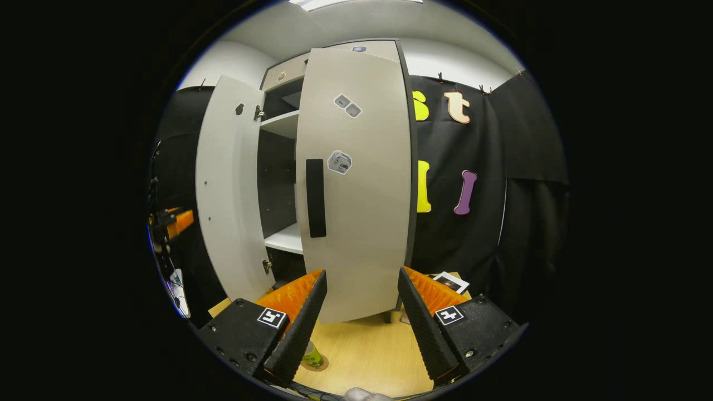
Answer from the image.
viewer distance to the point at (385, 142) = 32 centimeters
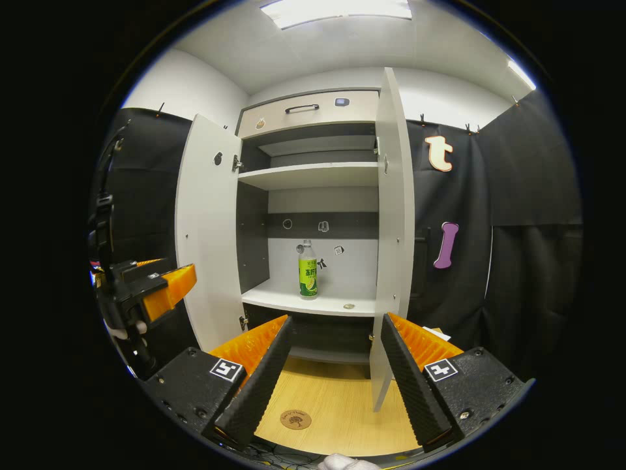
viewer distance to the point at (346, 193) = 78 centimeters
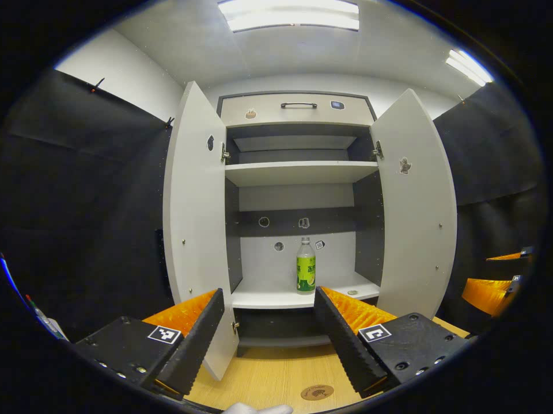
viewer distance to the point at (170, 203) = 22 centimeters
